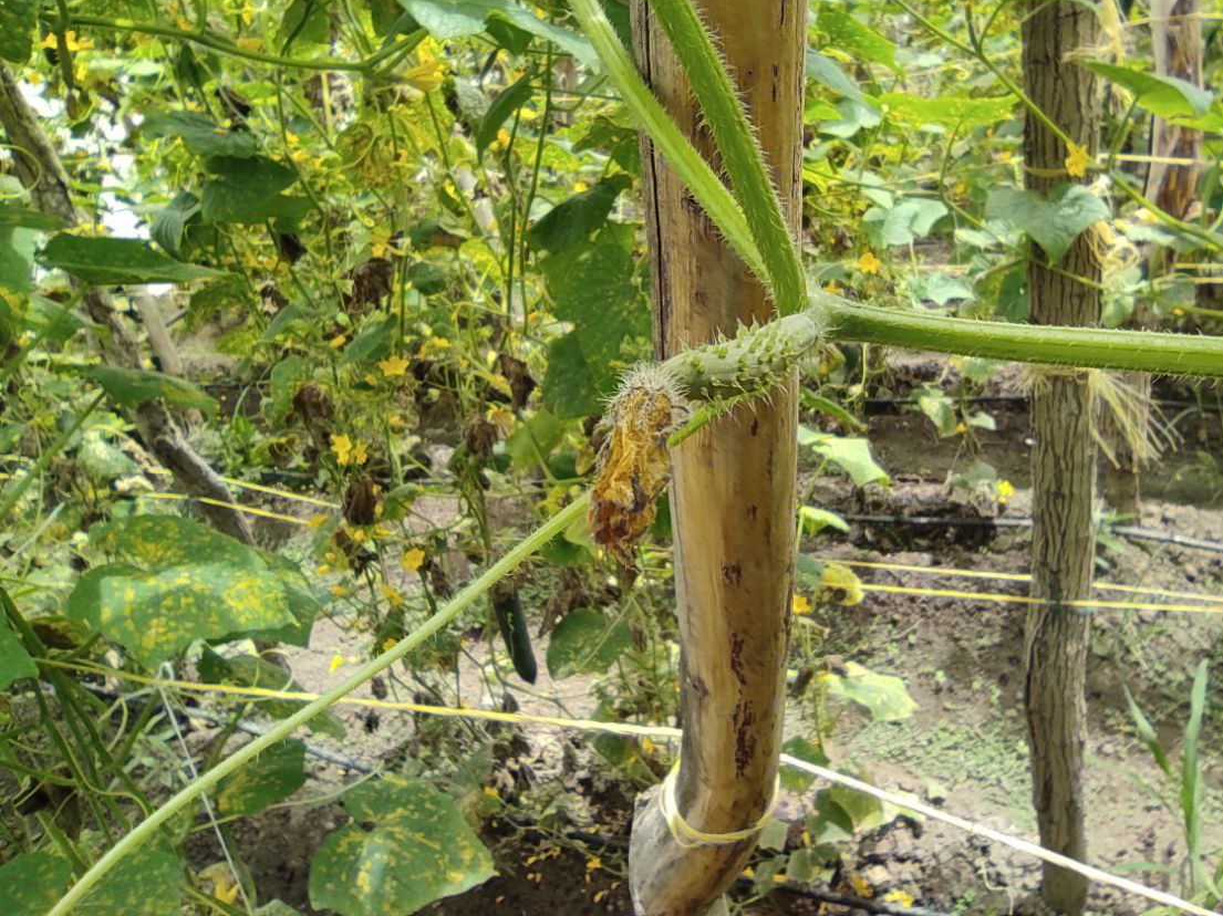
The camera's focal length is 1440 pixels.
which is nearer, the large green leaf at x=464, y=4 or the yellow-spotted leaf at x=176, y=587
The large green leaf sits closer.
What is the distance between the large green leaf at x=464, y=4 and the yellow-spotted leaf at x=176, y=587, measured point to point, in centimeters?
Straight line: 35.9 centimeters.
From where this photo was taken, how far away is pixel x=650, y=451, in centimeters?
The depth is 47.5 centimeters.
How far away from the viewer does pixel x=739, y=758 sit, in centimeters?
It's about 71.3 centimeters away.
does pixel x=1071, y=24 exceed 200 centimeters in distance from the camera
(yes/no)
no
